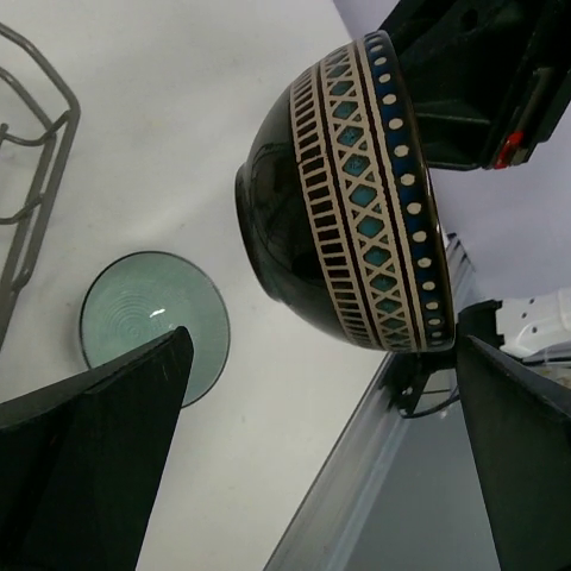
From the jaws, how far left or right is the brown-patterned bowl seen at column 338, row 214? Right: 0.5 cm.
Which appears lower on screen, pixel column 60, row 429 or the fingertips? Pixel column 60, row 429.
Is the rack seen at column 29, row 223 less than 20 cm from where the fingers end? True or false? False.
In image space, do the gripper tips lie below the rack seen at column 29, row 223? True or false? True.
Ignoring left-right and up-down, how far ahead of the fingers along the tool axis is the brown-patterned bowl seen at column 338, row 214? 1.6 cm.
